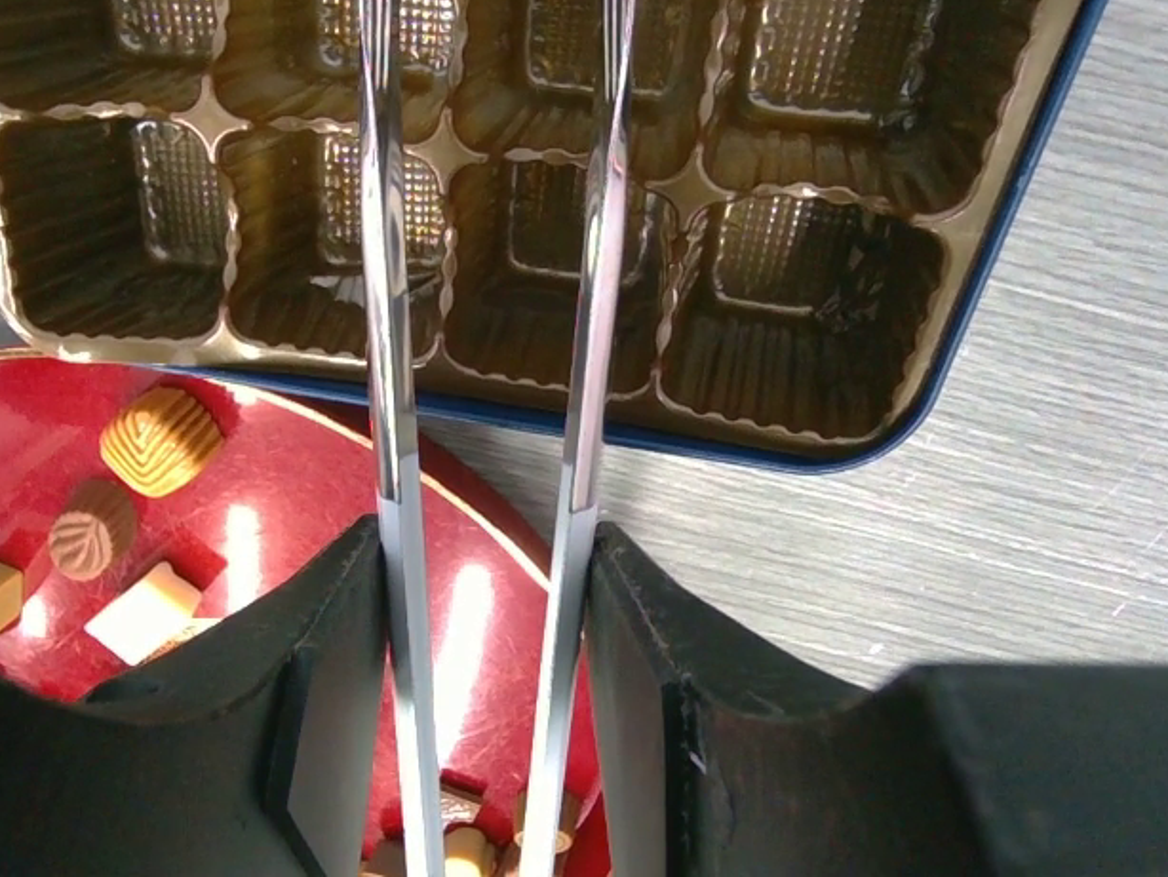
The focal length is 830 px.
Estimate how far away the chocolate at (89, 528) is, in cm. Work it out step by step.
Actual span: about 2.3 cm
Endpoints: (63, 511), (127, 554)
Span in pixels = sqrt((127 - 63)^2 + (554 - 511)^2) = 77 px
Distance from the camera = focal length * actual span / span in pixels = 830 * 2.3 / 77 = 24.8 cm
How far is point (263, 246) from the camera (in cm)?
17.6
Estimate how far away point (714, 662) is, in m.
0.08
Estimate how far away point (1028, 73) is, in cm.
11.5
